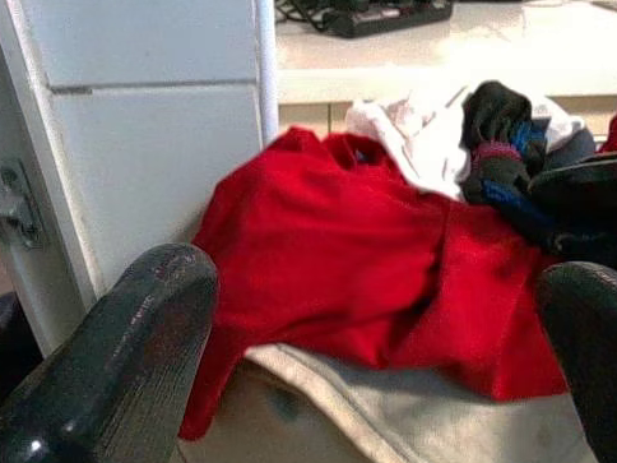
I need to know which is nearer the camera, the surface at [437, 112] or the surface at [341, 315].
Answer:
The surface at [341, 315], by the look of it.
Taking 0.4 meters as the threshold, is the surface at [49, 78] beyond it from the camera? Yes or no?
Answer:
No.
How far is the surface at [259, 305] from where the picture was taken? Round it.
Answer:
Around 0.25 meters.
